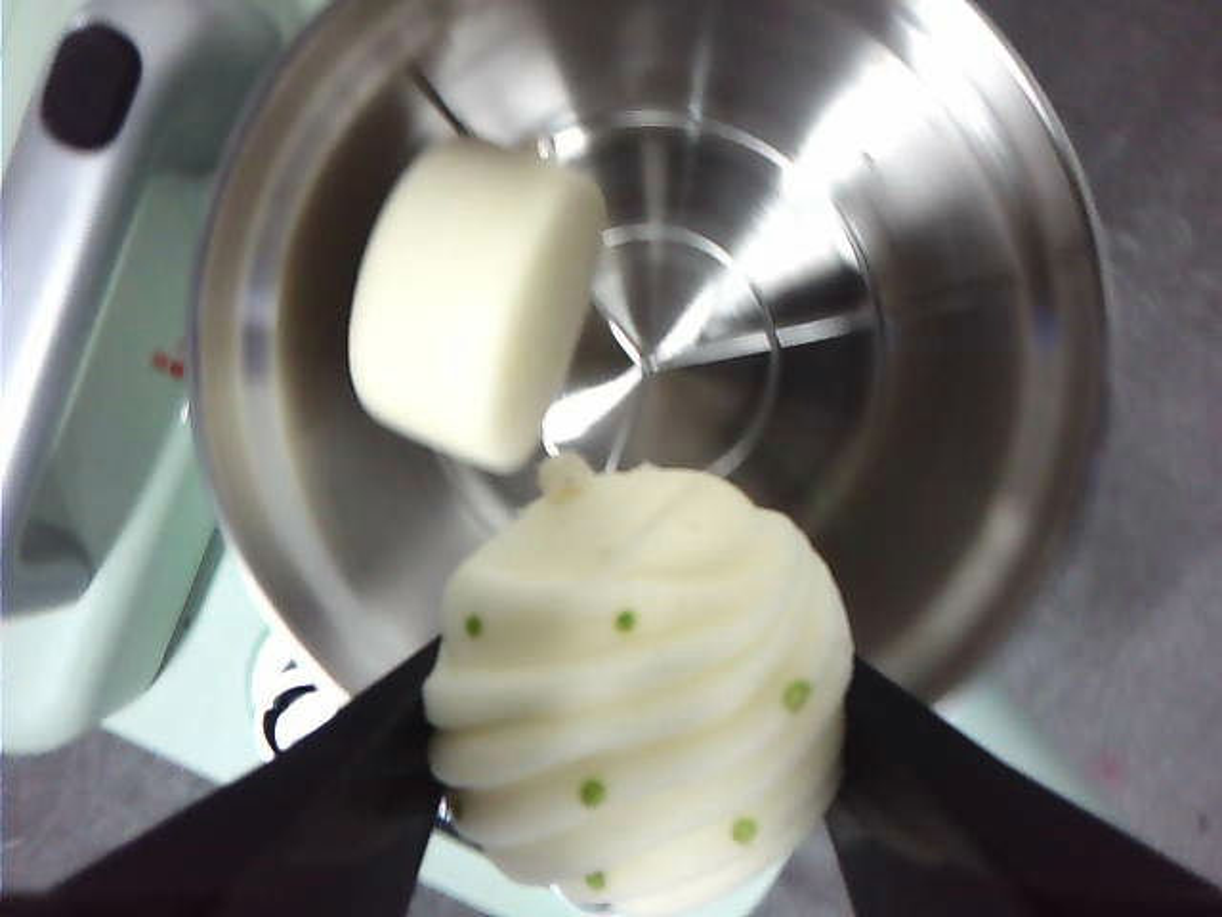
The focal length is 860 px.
Operator: What width must the gripper clear to close on the smooth bun at column 472, row 306 in cm?
Robot: 4.4 cm.
Operator: What's the distance from my viewpoint to the smooth bun at column 472, row 306 in cm?
Robot: 15.4 cm.
Operator: The ridged bun at column 638, row 682 is how far from the camera in cm?
Robot: 9.1 cm.
